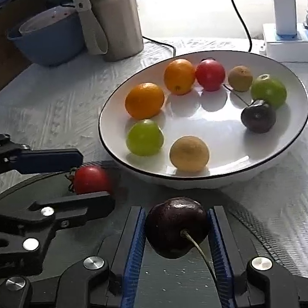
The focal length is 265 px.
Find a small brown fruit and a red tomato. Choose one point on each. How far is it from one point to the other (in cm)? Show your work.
Small brown fruit: at (239, 78), depth ≈ 24.1 cm
Red tomato: at (210, 75), depth ≈ 24.7 cm
Gap across the image ≈ 2.7 cm
Depth gap = 24.7 - 24.1 = 0.6 cm
Distance = √(gap across the image² + depth gap²) = √(2.7² + 0.6²) = 2.8 cm
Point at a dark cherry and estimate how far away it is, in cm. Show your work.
Location: (177, 227)
Edge pixels: (149, 244), (202, 206)
Size in the image = √((202 - 149)² + (244 - 206)²) = 65 px
Physical size ≈ 2.9 cm
Depth = focal length × physical size / size in the image = 265 × 2.9 / 65 = 11.8 cm
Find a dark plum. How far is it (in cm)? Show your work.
Location: (258, 117)
Edge pixels: (248, 106), (270, 129)
Size in the image = √((270 - 248)² + (129 - 106)²) = 32 px
Physical size ≈ 2.4 cm
Depth = focal length × physical size / size in the image = 265 × 2.4 / 32 = 19.9 cm
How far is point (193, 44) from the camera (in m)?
0.371
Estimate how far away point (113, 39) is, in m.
0.354
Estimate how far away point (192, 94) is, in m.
0.263
